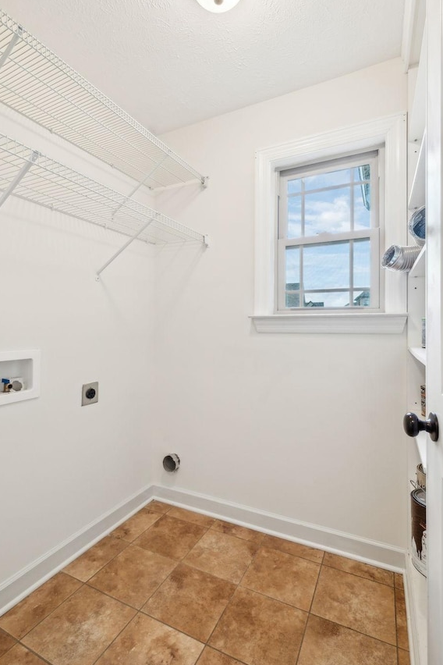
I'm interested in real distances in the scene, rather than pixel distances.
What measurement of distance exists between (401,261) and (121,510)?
80.0 inches

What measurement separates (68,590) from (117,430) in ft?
2.53

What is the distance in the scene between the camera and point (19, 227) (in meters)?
1.47

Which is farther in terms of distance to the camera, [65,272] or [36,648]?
[65,272]

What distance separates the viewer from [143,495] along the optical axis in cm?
224

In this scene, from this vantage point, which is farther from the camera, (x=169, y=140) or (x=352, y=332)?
(x=169, y=140)

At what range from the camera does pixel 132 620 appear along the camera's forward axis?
54.1 inches

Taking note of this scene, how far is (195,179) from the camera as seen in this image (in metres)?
2.14

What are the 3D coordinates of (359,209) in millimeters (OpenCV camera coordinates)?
(754, -678, 1851)

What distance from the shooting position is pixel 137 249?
2169 millimetres

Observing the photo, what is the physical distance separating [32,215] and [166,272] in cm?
91

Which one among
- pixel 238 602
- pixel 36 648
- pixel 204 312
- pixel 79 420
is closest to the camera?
pixel 36 648

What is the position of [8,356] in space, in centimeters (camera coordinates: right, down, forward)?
(-91, 10, 143)

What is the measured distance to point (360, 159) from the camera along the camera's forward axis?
6.04 ft

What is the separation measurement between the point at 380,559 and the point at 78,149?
261 cm

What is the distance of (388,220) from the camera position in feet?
5.44

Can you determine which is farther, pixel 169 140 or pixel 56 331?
pixel 169 140

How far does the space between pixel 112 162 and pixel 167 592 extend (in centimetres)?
225

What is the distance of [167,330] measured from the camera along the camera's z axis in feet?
7.48

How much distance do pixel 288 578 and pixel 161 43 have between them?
253 cm

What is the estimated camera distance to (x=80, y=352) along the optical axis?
1789 mm

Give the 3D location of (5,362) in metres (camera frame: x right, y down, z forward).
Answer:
(-0.95, 0.13, 1.47)

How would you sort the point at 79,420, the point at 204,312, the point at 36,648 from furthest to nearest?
the point at 204,312, the point at 79,420, the point at 36,648
